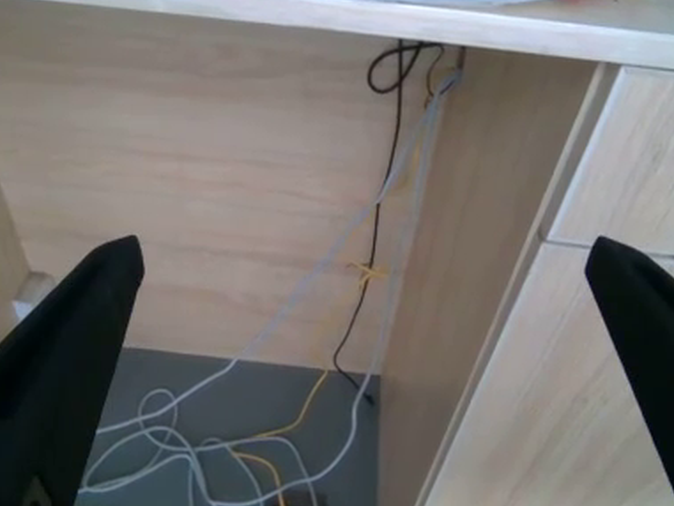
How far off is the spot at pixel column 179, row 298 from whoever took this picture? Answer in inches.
The camera is 45.6 inches from the spot at pixel column 179, row 298.
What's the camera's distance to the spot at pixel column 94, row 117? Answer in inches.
Approximately 35.9 inches.
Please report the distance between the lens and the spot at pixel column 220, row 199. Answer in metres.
About 0.993 metres.
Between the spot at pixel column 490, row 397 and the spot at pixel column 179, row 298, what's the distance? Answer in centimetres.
Around 77.6 centimetres.
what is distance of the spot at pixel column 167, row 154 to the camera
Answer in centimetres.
Its depth is about 94.5 centimetres.
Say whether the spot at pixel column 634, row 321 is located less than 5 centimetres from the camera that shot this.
no
